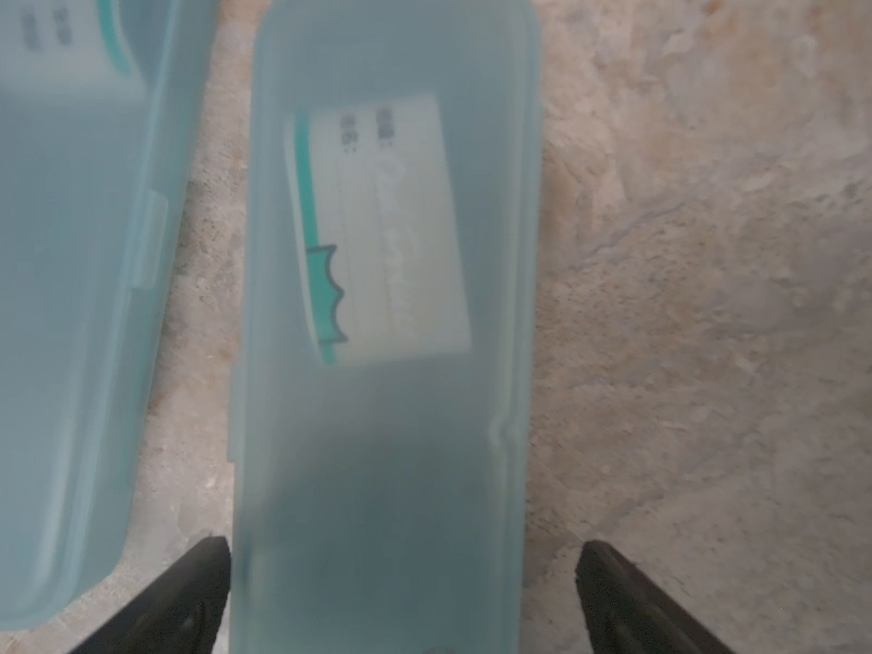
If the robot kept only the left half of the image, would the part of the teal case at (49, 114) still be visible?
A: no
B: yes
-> B: yes
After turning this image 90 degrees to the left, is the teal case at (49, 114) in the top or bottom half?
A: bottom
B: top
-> A: bottom
